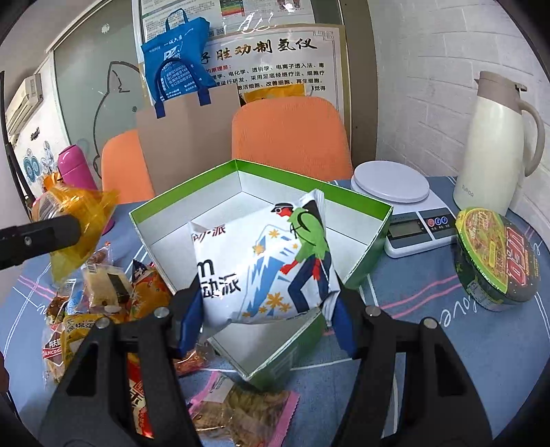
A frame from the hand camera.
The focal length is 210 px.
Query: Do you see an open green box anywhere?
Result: Yep.
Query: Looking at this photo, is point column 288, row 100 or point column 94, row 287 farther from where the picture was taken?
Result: Point column 288, row 100.
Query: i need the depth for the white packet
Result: 9.0 cm.
